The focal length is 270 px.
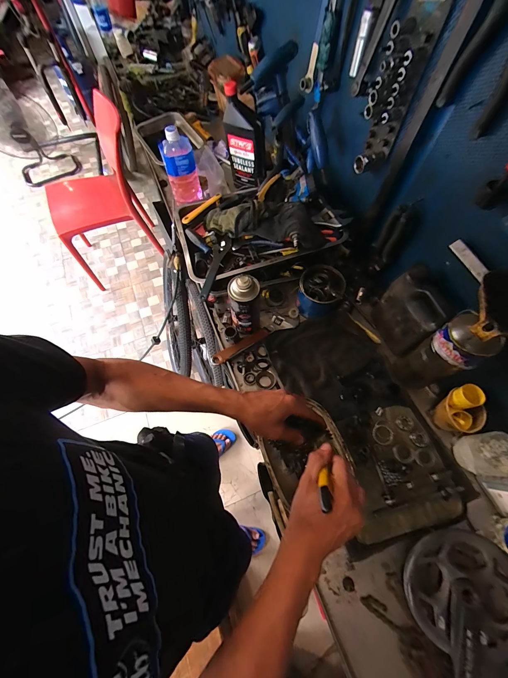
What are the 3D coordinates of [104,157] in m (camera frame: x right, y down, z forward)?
(-1.215, -1.471, 2.178)

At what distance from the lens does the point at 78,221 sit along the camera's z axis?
1.404m

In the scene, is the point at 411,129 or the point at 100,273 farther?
the point at 100,273

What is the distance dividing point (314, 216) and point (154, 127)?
2.458 feet

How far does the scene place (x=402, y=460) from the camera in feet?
1.737

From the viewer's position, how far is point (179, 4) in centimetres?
119.4

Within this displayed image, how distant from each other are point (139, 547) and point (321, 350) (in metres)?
0.499

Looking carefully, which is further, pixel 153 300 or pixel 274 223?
pixel 153 300

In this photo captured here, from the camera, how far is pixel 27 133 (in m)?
1.858

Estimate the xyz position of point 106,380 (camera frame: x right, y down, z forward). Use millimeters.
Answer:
(-215, 60, 391)

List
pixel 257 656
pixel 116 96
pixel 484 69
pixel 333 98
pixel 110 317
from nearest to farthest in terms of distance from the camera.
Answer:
pixel 257 656
pixel 484 69
pixel 333 98
pixel 110 317
pixel 116 96

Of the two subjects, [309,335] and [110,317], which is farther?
[110,317]

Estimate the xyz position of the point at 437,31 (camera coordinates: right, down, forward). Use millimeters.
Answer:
(255, -428, 374)

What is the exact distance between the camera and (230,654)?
0.289m

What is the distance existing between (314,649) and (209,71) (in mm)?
2142

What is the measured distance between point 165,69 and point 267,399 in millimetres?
1504

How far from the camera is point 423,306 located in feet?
1.650

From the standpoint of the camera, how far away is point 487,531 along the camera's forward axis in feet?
1.633

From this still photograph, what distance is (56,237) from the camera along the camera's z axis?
1.907 metres

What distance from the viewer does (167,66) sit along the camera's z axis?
1.156 meters

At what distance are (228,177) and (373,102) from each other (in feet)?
1.691

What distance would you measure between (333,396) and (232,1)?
1.155 meters

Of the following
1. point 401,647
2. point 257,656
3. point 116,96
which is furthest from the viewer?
point 116,96
